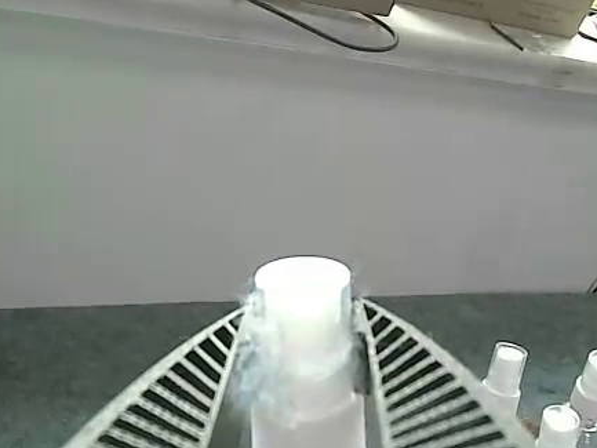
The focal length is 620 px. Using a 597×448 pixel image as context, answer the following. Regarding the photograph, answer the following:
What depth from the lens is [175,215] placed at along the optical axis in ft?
1.604

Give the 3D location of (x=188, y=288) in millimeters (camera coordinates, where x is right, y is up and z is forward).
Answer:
(-95, -56, 535)

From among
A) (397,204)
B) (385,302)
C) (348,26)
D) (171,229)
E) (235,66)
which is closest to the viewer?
(348,26)

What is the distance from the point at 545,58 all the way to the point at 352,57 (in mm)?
157

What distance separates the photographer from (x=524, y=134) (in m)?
0.551

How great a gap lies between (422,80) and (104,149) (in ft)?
0.802

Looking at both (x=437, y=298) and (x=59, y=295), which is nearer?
(x=59, y=295)

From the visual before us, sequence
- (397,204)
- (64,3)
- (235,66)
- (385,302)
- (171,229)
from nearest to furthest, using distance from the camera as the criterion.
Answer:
(64,3)
(235,66)
(171,229)
(397,204)
(385,302)

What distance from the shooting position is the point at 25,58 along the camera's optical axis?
39.0cm

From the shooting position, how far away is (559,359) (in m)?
0.604

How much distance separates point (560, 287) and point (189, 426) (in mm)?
685

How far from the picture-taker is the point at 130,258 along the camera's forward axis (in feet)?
1.636

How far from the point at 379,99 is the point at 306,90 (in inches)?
2.43

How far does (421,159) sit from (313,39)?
7.05 inches

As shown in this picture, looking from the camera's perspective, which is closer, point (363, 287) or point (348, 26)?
point (348, 26)

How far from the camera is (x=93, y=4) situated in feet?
1.167

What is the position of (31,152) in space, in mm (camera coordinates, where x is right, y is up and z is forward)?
(-181, 49, 425)

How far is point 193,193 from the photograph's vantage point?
483mm

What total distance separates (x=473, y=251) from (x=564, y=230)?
0.106 m

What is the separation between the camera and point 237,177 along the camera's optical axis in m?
0.487

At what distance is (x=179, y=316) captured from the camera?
0.528 metres

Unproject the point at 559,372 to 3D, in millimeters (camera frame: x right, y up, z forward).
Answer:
(245, -140, 585)
